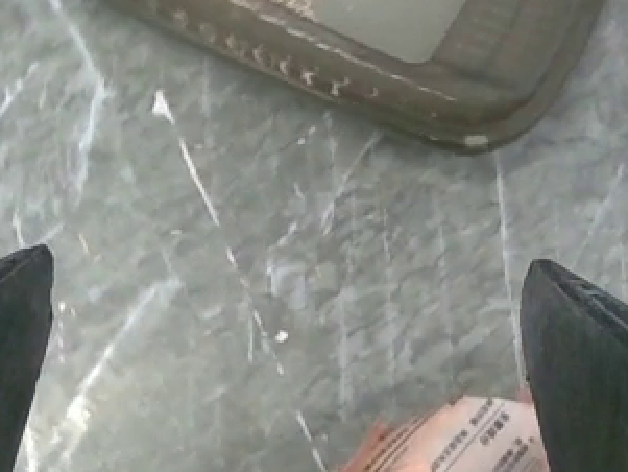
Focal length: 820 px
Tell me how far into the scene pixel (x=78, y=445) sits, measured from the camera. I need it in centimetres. roughly 46.1 cm
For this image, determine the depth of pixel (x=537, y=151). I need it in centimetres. roughly 52.4 cm
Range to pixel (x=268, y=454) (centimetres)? roughly 46.8 cm
